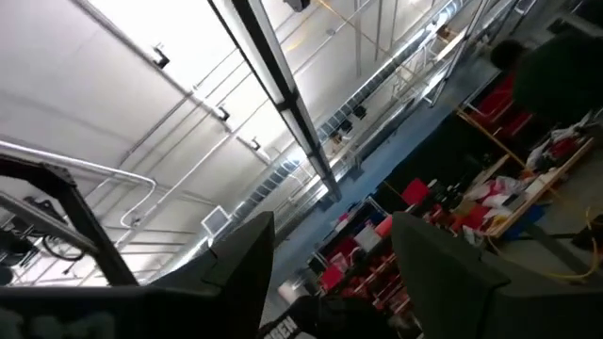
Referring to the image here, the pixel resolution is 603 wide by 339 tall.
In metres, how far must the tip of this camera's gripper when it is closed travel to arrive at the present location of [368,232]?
2.096

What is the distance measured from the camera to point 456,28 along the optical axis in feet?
14.912

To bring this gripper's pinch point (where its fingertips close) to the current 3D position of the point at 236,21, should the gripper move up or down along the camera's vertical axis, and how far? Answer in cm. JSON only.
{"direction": "up", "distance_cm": 68.7}

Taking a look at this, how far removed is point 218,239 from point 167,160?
1486 mm

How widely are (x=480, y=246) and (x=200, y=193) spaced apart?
303.2 centimetres

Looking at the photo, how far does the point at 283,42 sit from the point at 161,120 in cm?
130.5

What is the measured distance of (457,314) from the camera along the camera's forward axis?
6.8 cm

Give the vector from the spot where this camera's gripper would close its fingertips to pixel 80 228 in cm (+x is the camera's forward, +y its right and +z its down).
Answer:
(52.9, -48.1, 10.3)

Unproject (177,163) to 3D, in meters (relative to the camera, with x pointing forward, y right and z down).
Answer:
(3.127, -1.286, -0.080)

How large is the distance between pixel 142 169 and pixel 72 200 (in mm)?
2410

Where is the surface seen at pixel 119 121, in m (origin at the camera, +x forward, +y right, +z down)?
(2.316, -1.406, -0.384)

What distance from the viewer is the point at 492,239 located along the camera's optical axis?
1.896 m

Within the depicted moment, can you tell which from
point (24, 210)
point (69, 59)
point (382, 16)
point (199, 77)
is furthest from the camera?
point (382, 16)

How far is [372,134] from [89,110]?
150.08 inches

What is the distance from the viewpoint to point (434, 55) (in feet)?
15.182

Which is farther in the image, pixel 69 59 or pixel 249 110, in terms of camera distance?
pixel 249 110

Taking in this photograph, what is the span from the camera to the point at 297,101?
2194 millimetres

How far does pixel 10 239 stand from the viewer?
2121 mm

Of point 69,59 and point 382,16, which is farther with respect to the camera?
point 382,16

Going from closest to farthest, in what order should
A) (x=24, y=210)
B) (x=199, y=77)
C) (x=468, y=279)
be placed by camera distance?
1. (x=468, y=279)
2. (x=24, y=210)
3. (x=199, y=77)

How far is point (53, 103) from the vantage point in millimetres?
1896

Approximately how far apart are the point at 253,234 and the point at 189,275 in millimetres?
25

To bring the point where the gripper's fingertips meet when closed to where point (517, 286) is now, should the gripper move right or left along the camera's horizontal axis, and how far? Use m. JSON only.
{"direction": "right", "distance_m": 0.030}

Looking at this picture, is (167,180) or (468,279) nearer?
(468,279)

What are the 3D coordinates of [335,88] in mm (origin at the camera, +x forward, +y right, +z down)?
(4065, 446, -1097)

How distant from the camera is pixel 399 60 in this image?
4.131 m

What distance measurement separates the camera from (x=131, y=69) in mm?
2084
